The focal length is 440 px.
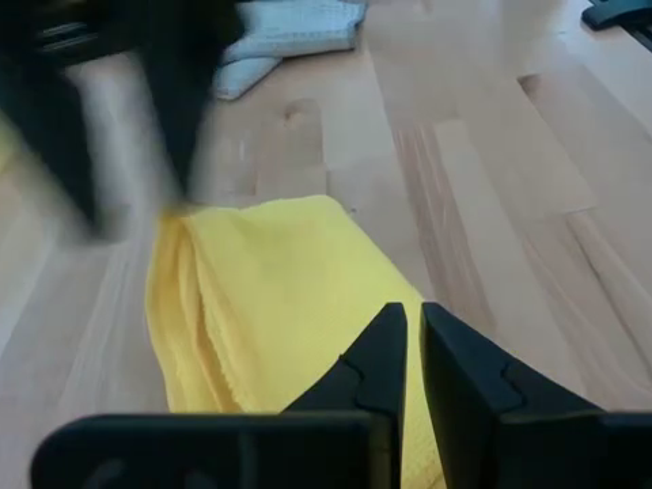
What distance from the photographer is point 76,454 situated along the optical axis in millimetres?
38

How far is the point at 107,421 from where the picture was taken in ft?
0.121

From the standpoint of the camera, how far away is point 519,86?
29.1 centimetres

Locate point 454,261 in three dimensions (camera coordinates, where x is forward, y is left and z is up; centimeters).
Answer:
(21.2, -6.4, -0.8)

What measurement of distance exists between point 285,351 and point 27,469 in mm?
130

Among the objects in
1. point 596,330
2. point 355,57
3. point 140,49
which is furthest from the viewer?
point 355,57

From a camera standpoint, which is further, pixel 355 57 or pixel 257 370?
pixel 355 57

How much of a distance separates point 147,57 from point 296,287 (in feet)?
0.356

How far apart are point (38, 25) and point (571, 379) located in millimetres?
223

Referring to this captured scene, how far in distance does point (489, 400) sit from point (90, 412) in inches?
8.36

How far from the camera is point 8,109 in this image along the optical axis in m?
0.128

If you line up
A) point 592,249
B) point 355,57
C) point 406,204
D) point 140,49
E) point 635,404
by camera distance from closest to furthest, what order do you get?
point 140,49, point 635,404, point 592,249, point 406,204, point 355,57

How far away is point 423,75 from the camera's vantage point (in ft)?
1.083

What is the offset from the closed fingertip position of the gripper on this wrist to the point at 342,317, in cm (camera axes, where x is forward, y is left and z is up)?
(7.9, 1.4, -1.1)

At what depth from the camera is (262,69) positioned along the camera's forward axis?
1.278ft

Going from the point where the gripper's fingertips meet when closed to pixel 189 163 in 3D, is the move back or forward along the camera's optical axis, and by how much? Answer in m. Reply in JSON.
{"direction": "forward", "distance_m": 0.028}

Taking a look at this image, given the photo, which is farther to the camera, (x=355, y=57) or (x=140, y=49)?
(x=355, y=57)

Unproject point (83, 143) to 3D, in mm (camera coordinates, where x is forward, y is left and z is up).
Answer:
(149, 77, 32)

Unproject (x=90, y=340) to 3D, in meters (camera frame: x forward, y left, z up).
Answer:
(0.246, 0.124, -0.051)

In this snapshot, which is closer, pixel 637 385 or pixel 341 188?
pixel 637 385

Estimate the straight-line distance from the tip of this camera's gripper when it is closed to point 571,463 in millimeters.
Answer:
69

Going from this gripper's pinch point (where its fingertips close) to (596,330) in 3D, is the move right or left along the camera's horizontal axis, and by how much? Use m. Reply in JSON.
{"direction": "right", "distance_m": 0.090}

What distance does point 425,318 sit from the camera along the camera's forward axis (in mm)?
94

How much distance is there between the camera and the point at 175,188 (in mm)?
129

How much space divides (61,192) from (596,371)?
191 mm

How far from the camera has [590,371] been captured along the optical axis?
0.526ft

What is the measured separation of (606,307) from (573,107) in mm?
147
